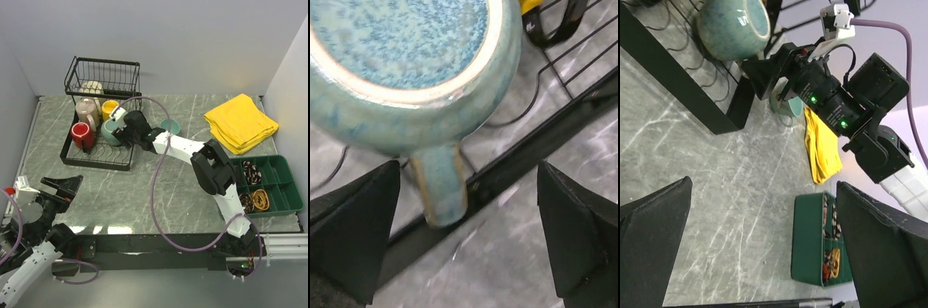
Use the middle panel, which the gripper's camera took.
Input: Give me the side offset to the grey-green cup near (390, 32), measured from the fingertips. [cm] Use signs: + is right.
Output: -2.4
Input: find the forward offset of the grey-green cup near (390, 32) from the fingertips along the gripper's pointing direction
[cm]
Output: 0.8
